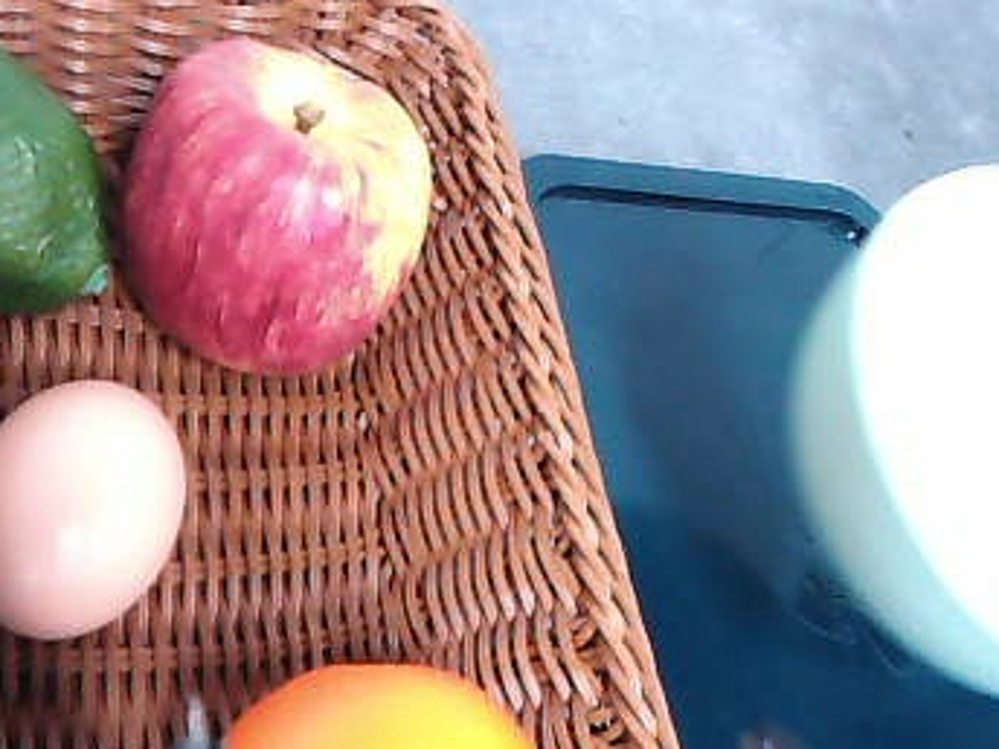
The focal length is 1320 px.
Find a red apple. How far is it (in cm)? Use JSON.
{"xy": [277, 175], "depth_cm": 28.7}
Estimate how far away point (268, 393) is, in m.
0.346
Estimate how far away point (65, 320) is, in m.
0.329
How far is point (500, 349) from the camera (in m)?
0.327
